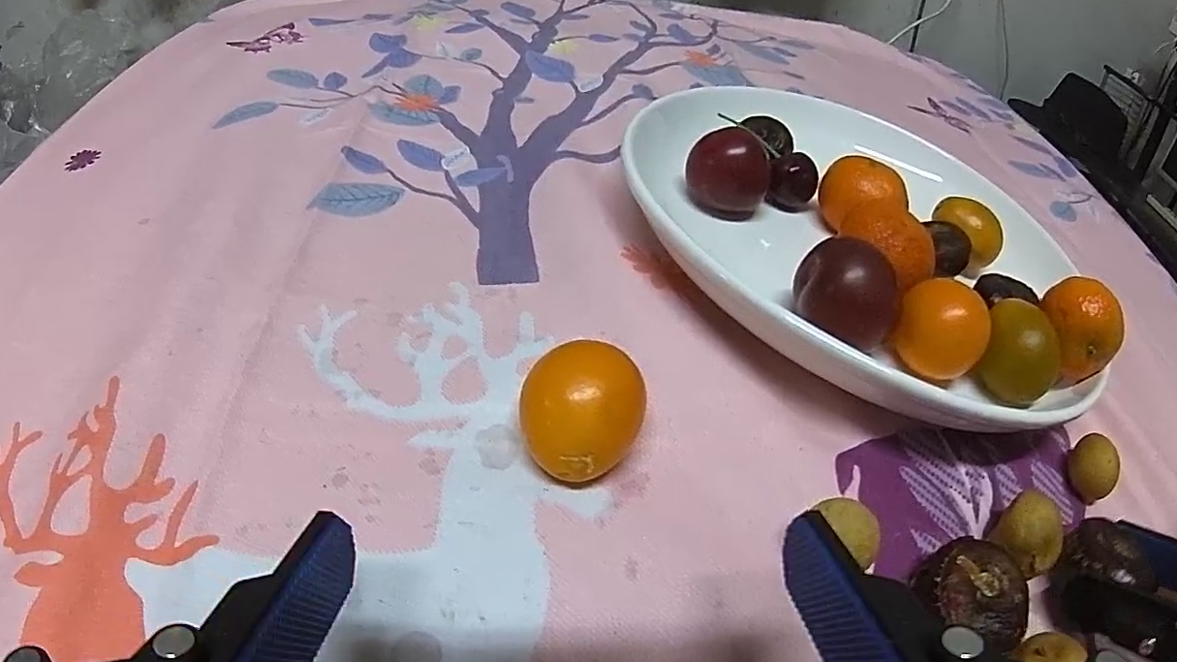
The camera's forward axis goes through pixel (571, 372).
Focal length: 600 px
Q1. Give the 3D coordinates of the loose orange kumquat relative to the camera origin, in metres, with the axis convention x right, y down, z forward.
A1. (0.004, 0.013, 0.154)

